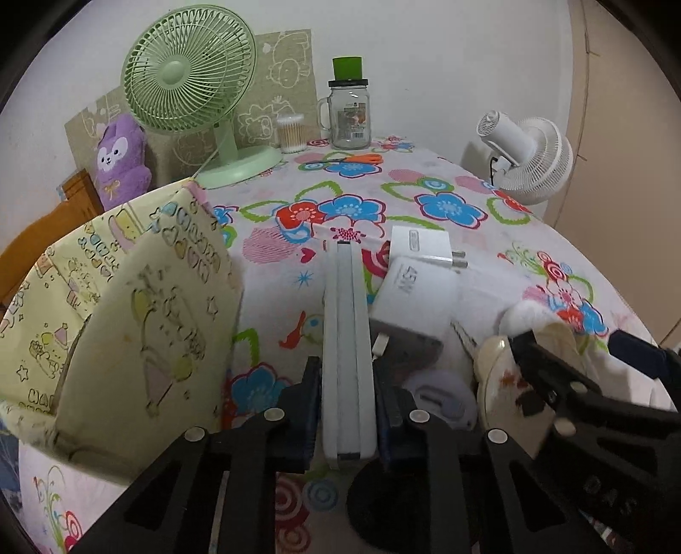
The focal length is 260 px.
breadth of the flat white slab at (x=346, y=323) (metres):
0.02
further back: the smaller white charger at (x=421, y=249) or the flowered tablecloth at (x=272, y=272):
flowered tablecloth
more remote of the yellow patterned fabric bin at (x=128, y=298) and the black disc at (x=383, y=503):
black disc
